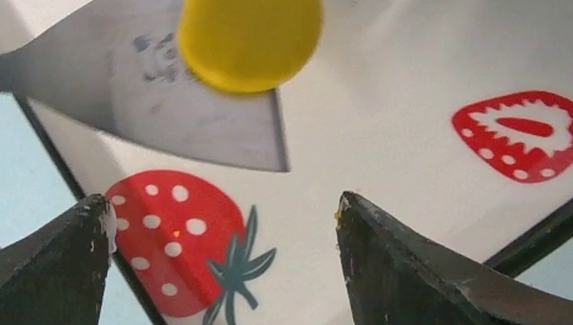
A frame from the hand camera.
Prompt: Which is closer to the camera if you compare pixel (229, 269) and pixel (571, 143)? Answer in JSON.
Response: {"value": "pixel (571, 143)"}

Prompt: Camera distance of pixel (261, 194)? Report lengths in mm. Answer in JSON.
Response: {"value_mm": 223}

Prompt: Is the separation between pixel (507, 251) and the camera under 100 millimetres? Answer in JSON.
Response: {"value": false}

Prompt: Depth to pixel (479, 54), please. Report lengths in mm. Answer in JSON.
Response: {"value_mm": 191}

Prompt: How far away does pixel (204, 1) sit from the point where this was shot? Report lengths in mm. Answer in JSON.
Response: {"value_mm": 174}

Prompt: What's the z-distance of pixel (481, 148) from the camera? Report lengths in mm. Answer in JSON.
Response: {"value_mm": 191}

Prompt: What distance separates pixel (571, 143) from pixel (479, 54)? Report lengths in mm. Answer in JSON.
Response: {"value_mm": 40}

